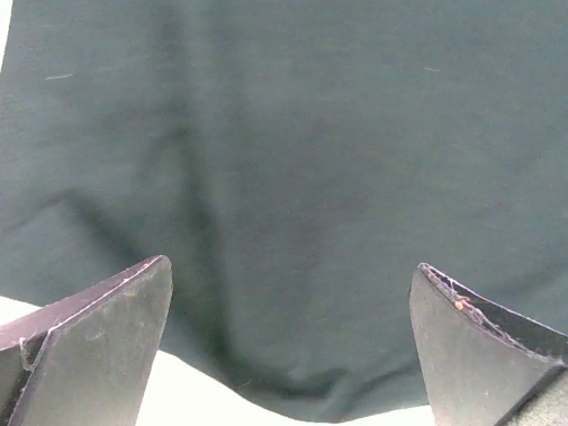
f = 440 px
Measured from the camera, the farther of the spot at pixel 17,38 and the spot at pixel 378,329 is the spot at pixel 378,329.
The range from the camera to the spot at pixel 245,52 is 224 mm.
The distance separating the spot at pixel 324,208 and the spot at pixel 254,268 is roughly 51 mm.
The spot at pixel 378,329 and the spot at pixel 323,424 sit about 73 mm from each other.
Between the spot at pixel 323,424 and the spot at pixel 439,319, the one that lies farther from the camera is the spot at pixel 323,424.
